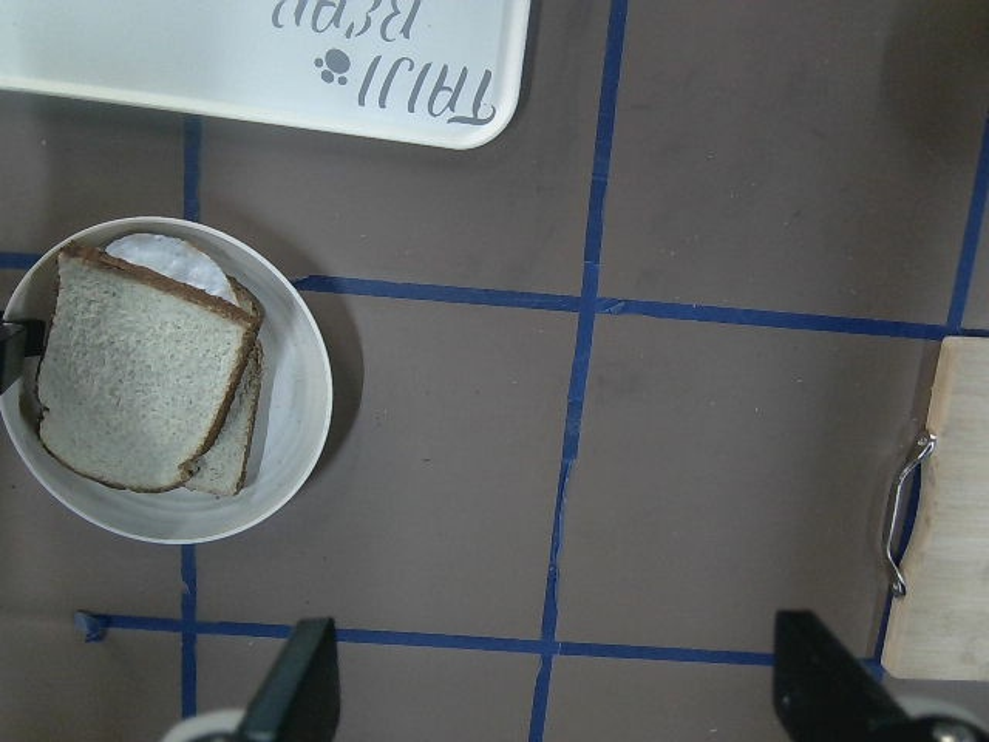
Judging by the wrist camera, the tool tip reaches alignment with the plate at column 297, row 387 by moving up.
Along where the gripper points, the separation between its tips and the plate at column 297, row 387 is 0.290 m.
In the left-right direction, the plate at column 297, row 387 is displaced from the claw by 0.137 m to the left.
